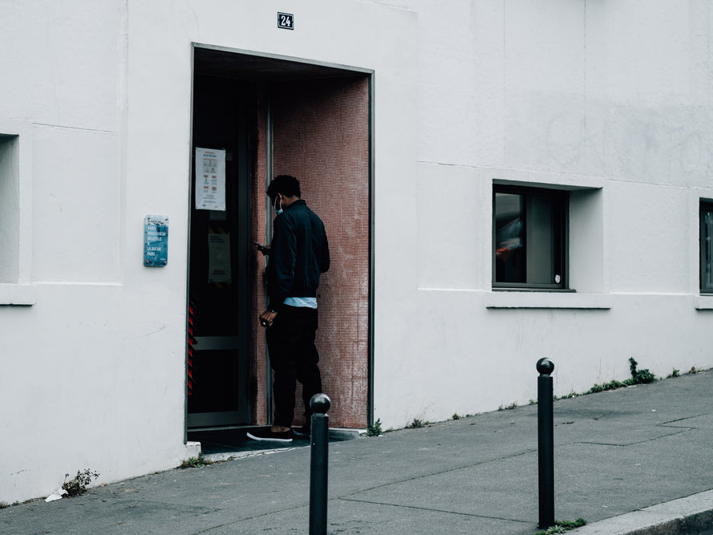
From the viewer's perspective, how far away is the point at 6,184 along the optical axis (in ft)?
25.1

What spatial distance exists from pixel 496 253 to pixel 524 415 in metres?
1.74

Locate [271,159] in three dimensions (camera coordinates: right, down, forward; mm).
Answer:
(-780, -994, 10148)

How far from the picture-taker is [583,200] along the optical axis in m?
11.7

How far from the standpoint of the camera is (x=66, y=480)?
768cm

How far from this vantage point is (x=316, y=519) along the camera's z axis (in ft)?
15.5

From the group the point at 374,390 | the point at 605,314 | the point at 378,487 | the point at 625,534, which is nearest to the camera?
the point at 625,534

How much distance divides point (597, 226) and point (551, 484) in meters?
6.05

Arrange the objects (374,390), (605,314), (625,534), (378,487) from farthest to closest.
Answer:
(605,314) > (374,390) > (378,487) > (625,534)

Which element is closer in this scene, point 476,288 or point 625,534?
point 625,534

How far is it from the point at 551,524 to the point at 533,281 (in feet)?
18.6

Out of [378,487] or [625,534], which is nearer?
[625,534]

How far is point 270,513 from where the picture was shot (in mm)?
6687

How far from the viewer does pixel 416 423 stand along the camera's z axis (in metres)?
9.88

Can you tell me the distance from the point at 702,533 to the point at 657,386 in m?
5.42

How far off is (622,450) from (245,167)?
4.17 meters

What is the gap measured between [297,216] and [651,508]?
4.07m

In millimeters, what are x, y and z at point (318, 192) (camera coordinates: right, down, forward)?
(-345, -669, 9921)

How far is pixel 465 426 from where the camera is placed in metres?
9.84

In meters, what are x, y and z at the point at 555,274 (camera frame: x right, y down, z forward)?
(2.12, 0.08, 11.79)

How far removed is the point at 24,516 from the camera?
279 inches

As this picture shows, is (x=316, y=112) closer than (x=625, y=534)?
No

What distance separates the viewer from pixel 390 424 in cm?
969
